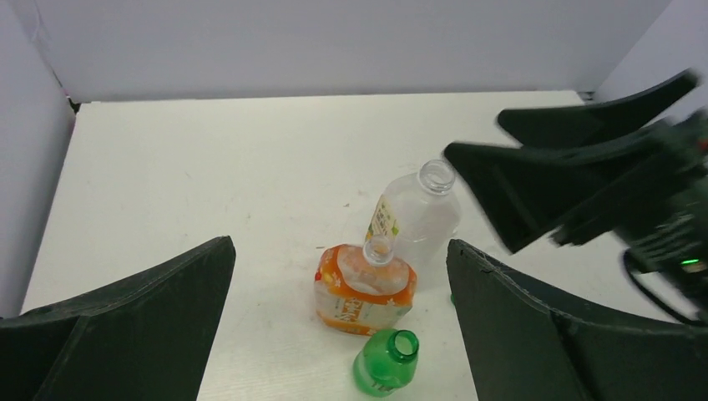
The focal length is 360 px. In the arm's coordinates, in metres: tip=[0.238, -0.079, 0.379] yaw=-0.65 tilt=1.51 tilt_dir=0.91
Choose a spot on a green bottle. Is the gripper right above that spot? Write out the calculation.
Green bottle: pixel (386, 358)
Where the gripper would land: (304, 390)
Offset right in the image ≈ 0.074 m
Offset up in the image ≈ 0.010 m
Image right, in the arm's axes = (cos(yaw), sin(yaw)) = (cos(-0.65), sin(-0.65)) = (0.796, -0.605)
Image up, in the arm's axes = (-sin(yaw), cos(yaw)) = (0.605, 0.796)
Move = offset right × image right + offset up × image up = 0.074 × (0.796, -0.605) + 0.010 × (0.605, 0.796) = (0.065, -0.037) m
Goal = tip + move = (0.238, -0.079) + (0.065, -0.037) = (0.303, -0.116) m
Length of the move = √(0.065² + (-0.037)²) = 0.075 m
Lined up (within 0.02 m)? 0.075 ≥ 0.02, so no
